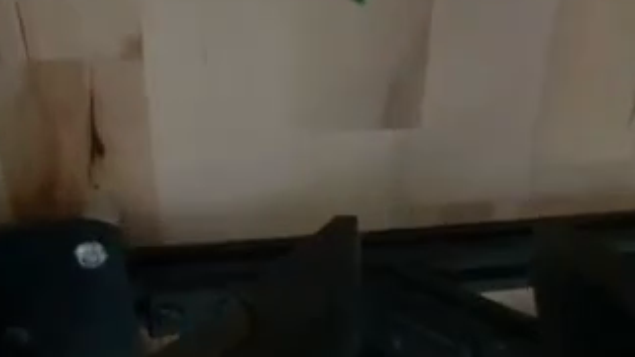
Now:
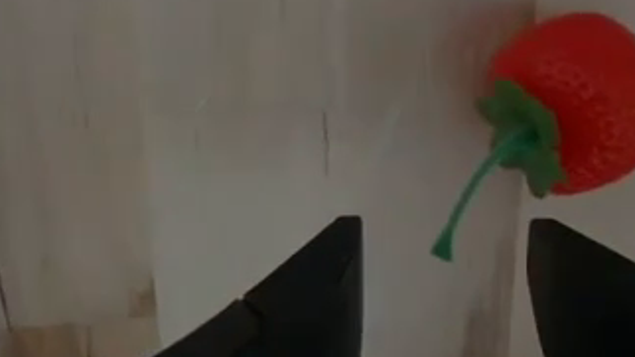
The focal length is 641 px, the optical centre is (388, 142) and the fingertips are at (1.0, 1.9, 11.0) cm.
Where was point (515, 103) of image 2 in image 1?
out of view
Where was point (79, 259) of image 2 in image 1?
[82, 9]
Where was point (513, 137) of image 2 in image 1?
out of view
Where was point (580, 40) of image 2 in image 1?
out of view
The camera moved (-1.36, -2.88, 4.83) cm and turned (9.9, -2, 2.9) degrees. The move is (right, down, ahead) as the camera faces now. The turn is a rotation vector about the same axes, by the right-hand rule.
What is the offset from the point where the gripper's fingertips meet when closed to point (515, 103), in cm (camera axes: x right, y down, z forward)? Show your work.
In image 1: out of view, so can't triangulate
Estimated depth ≈ 13.2 cm
Right of the camera = (x - centre x) × depth / focal length = (515 - 388) × 13.2 / 641 = 2.6 cm
Down from the camera = (y - centre y) × depth / focal length = (103 - 142) × 13.2 / 641 = -0.8 cm
From the fingertips = (right, down, depth) - fingertips = (2.6, -0.8, 13.2) - (1.0, 1.9, 11.0) = (1.6, -2.7, 2.2) cm
Between the fingers? no
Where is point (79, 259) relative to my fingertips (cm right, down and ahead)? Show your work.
In image 1: (82, 9)
Lens distortion: small
Corrected for the turn = (82, 9) rotated by (-9.9, 2, -2.9) degrees = (111, 137)
Disparity in y = 137 - 259 = -122 px
Pixels from centre = 137 - 142 = -5 px
Depth = (focal length × move down - pixels from centre × move ahead) / disparity = (641 × (-2.88) - (-5) × 4.83) / (-122) = (-1846.08 - (-24.15)) / (-122) = -1821.93 / (-122) = 14.9 cm
Right of the camera = (x - centre x) × depth / focal length = (79 - 388) × 14.9 / 641 = -7.2 cm
Down from the camera = (y - centre y) × depth / focal length = (259 - 142) × 14.9 / 641 = 2.7 cm
From the fingertips = (right, down, depth) - fingertips = (-7.2, 2.7, 14.9) - (1.0, 1.9, 11.0) = (-8.2, 0.8, 3.9) cm
Between the fingers? no
